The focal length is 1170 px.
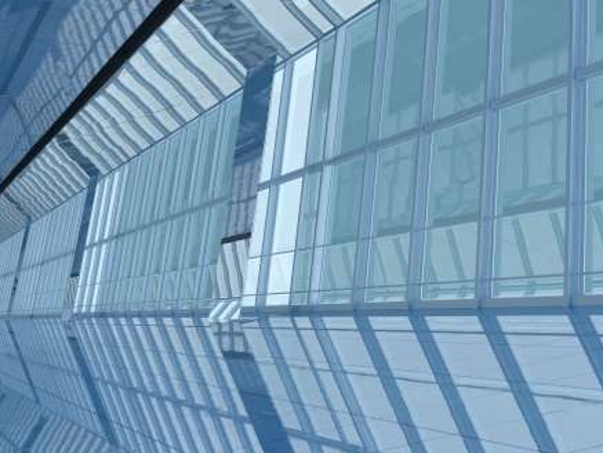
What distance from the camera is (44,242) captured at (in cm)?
5709

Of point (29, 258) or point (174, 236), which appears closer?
point (174, 236)

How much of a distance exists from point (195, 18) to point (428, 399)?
297 inches

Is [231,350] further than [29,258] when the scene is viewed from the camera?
No

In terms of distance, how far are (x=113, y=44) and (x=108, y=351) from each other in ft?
17.0

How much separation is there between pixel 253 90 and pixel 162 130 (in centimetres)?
911

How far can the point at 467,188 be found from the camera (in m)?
37.8

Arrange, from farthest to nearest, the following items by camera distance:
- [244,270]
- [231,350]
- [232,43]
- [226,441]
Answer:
[244,270] → [232,43] → [231,350] → [226,441]

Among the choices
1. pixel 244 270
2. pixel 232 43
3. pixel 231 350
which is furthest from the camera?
pixel 244 270

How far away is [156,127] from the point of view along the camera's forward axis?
2908 centimetres

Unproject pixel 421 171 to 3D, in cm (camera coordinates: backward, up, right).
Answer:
(-1656, 73, 163)

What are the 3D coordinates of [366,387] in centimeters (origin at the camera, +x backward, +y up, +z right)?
(-853, -99, 43)

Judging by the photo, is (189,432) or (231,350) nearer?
(189,432)

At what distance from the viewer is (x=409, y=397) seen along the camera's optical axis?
7678 mm

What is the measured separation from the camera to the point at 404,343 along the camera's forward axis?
37.4ft

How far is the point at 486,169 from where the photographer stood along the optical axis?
48.0ft

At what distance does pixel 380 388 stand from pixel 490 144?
6889 millimetres

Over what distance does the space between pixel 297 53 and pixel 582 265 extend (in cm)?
941

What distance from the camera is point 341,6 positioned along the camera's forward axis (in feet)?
58.1

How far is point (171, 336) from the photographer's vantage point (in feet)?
63.2

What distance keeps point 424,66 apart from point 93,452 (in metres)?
10.2

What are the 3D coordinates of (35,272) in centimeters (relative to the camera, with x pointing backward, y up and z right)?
(-5690, -195, -1217)

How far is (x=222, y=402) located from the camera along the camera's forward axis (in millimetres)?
9019
